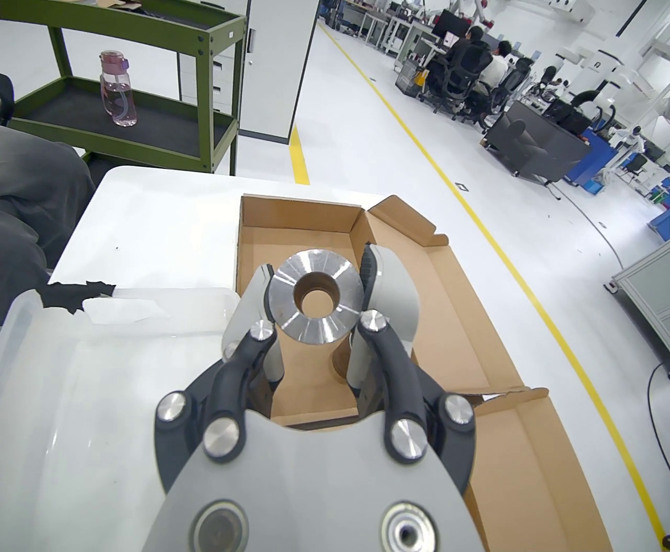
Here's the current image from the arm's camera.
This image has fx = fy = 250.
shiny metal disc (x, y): (292, 314)
